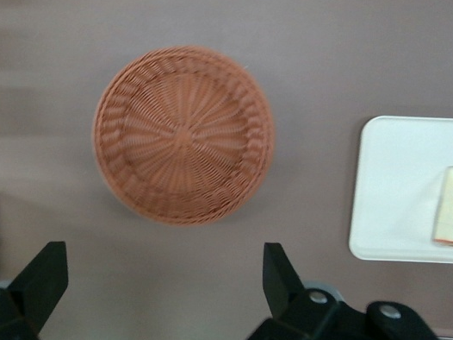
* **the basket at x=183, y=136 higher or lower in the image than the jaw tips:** Higher.
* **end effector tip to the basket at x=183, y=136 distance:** 42.2 cm.
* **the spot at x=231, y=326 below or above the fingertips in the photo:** Below.
